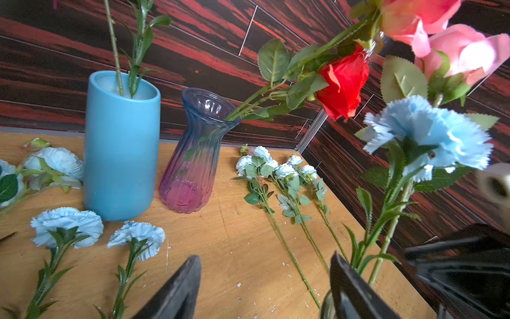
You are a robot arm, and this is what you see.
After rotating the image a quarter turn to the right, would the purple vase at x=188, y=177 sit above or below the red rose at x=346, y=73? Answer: Above
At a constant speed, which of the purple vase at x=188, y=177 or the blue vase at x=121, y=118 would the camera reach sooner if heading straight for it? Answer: The blue vase
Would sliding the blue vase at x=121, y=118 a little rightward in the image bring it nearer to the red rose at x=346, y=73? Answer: Yes
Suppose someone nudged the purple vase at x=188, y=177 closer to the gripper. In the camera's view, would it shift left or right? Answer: Right
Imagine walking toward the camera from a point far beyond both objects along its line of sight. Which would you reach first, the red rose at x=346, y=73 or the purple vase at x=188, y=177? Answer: The purple vase
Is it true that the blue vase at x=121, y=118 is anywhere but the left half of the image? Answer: No
